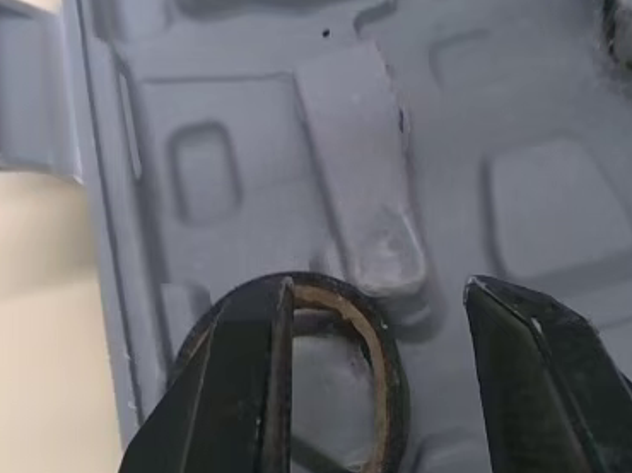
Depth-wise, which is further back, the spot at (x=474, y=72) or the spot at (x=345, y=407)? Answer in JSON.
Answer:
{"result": "spot at (x=474, y=72)"}
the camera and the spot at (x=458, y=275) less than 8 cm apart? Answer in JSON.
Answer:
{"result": false}
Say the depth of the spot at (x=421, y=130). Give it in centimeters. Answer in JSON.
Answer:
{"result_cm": 13.5}
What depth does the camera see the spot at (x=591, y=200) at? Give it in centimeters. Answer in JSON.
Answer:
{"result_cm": 12.6}
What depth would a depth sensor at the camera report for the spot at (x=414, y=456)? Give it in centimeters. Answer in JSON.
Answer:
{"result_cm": 11.2}
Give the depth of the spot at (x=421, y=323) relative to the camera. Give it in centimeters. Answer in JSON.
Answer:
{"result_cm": 12.1}
